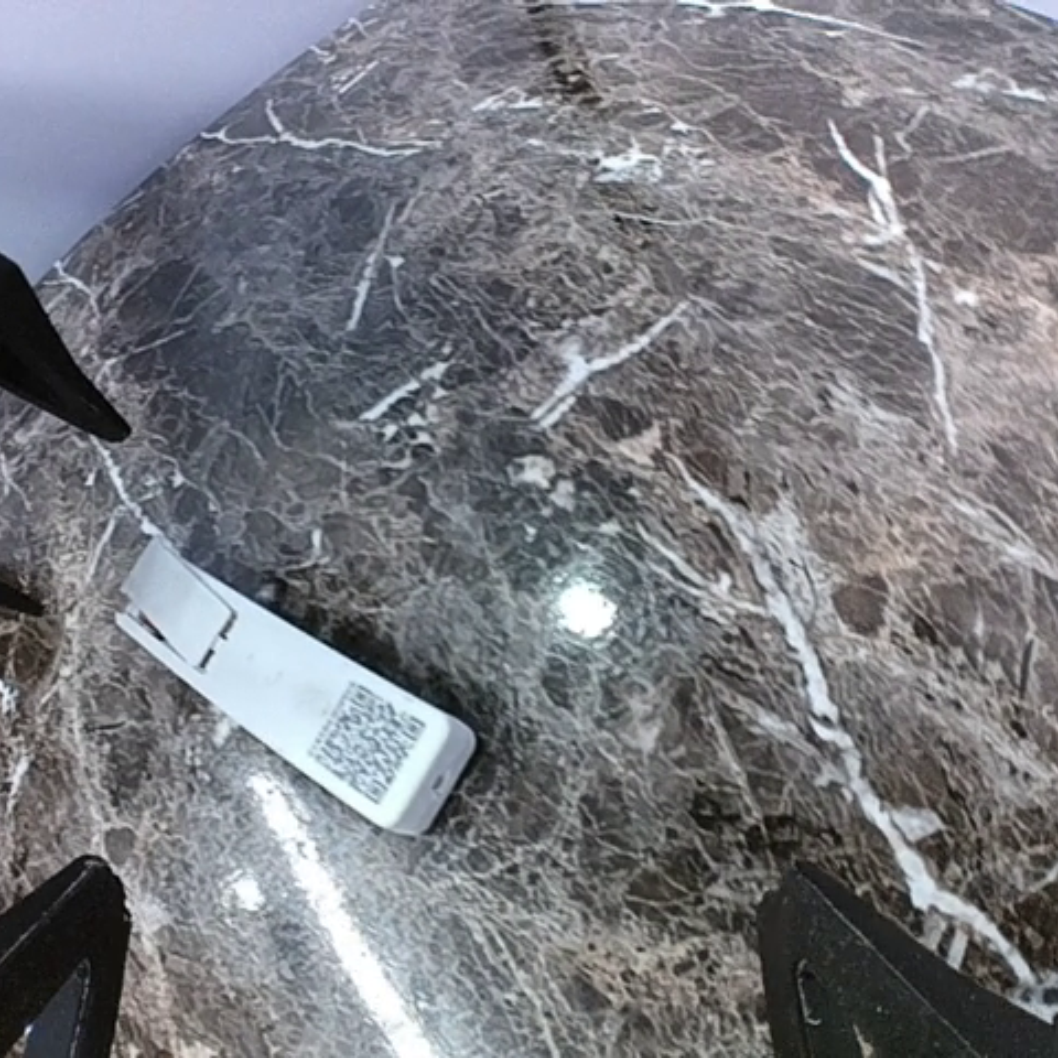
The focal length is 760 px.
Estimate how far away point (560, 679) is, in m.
0.207
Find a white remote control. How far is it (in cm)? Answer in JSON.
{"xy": [384, 750], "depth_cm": 19.6}
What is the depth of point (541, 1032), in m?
0.162
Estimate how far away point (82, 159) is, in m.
0.533
